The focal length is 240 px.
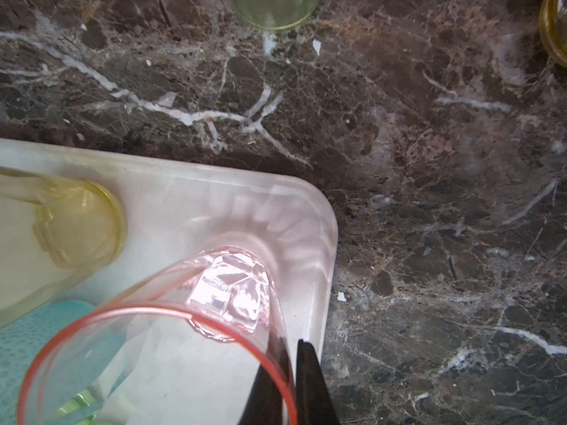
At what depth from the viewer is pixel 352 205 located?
164 mm

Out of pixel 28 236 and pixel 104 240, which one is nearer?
pixel 28 236

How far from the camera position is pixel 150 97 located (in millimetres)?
163

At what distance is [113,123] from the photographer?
6.52 inches

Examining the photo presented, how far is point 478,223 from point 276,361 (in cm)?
16.5

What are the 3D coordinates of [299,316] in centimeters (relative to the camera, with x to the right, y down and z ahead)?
(1.2, 7.0, 16.9)

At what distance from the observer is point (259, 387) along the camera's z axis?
6.7 centimetres

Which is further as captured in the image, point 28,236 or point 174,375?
point 174,375

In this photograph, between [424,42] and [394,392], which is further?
[394,392]

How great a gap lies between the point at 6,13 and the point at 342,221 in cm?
25.4

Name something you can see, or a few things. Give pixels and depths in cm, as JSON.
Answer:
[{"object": "pink tumbler", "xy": [169, 349], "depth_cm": 17.6}]

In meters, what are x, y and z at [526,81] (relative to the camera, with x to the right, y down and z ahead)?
(0.154, -0.078, 0.153)

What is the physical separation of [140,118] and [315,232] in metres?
0.14

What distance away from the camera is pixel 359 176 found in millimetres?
162

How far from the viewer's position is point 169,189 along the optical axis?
16.1 cm

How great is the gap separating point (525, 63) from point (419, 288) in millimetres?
150

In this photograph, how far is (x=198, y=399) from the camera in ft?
0.58

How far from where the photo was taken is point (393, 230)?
16.5 centimetres
